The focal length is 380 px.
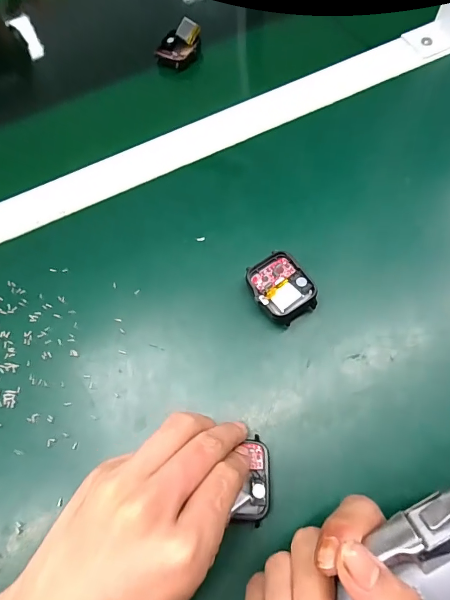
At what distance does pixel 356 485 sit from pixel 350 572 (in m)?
0.094

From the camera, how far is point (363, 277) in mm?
284

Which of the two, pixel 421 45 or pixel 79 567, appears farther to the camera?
pixel 421 45

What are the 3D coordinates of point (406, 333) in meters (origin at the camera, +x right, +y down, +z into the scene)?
(0.126, 0.023, 0.265)

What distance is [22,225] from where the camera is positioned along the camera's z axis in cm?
31.4

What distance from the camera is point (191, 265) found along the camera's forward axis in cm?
29.3

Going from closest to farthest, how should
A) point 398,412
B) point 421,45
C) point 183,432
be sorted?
point 183,432, point 398,412, point 421,45

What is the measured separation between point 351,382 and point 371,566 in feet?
0.399

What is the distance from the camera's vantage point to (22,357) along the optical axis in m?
0.269

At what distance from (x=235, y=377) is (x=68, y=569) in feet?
0.455

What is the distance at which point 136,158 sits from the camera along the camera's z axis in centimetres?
33.4

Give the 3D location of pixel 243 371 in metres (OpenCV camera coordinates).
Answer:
(0.012, 0.049, 0.262)

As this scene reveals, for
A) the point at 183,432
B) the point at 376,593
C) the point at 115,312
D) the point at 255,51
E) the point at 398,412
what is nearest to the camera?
the point at 376,593

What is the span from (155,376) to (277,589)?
13.9 cm

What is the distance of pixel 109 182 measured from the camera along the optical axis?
0.325 meters

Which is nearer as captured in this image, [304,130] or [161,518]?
[161,518]

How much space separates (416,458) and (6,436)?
0.259 metres

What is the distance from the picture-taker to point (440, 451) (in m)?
0.235

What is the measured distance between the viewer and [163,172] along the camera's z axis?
0.331 metres

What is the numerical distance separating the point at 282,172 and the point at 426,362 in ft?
0.610

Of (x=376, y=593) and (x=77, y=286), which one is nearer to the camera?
(x=376, y=593)

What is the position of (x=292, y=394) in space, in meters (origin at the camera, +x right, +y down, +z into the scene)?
(0.045, 0.063, 0.256)

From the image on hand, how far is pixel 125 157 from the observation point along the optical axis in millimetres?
335
